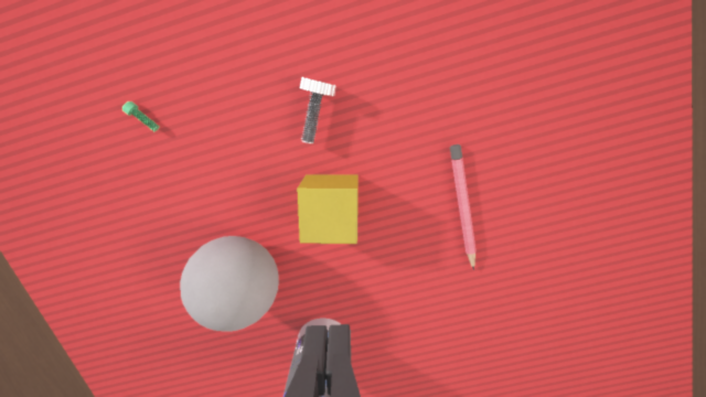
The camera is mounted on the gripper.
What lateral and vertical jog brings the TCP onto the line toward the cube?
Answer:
left 5 mm, up 14 mm
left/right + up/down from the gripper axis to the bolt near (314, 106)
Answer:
left 14 mm, up 80 mm
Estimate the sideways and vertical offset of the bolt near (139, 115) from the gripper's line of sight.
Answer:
left 142 mm, up 73 mm
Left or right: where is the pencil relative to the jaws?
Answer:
right
